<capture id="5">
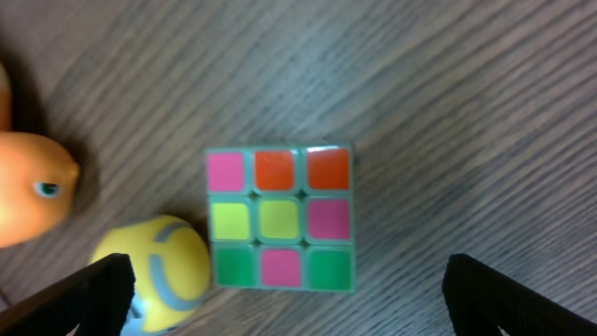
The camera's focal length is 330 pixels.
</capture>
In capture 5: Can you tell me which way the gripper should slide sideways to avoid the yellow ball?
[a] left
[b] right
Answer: [b] right
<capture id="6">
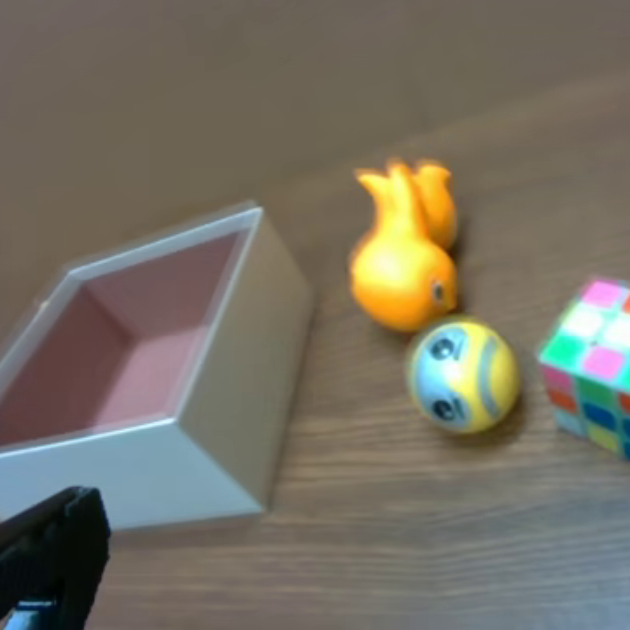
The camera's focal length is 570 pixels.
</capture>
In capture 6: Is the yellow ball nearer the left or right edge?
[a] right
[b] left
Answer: [a] right
